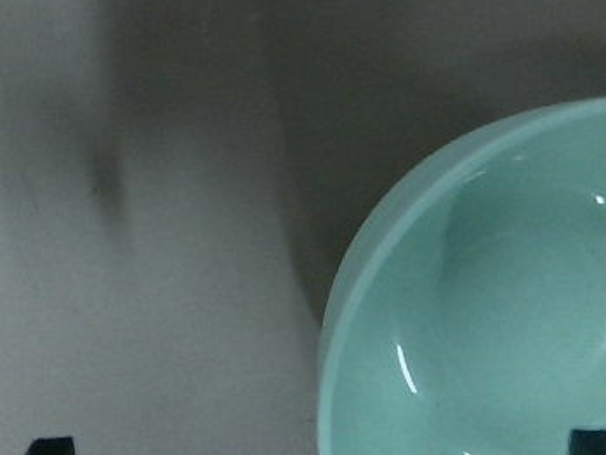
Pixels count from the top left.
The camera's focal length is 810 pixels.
Q: In the left-right direction, how far is the green bowl @ (587, 264) from the fingers? In cm, please. Leave out the unit. Count right as positive.
A: 8.1
Q: Would you say the end effector should go up or down, in its camera view, to point directly at the green bowl @ (587, 264)?
A: up
Q: The green bowl @ (587, 264): still ahead of the fingertips after they advance 4 cm in the direction they face?
A: Yes
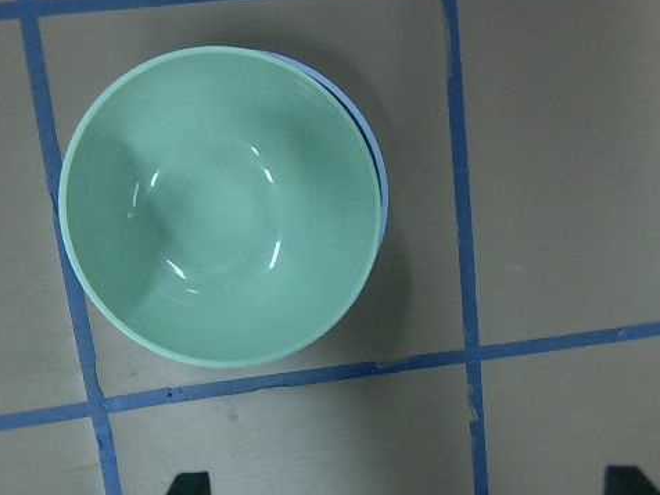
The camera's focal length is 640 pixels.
Q: In the left-right direction, how far is the green bowl @ (221, 192) from the fingers? In cm, please. Leave out the unit. Use signs: + is right.
A: -9.1
Q: Would you say the end effector should go up or down, in its camera view, to point directly at the green bowl @ (221, 192)?
A: up
Q: The green bowl @ (221, 192): still ahead of the fingertips after they advance 60 cm in the direction they face?
A: No
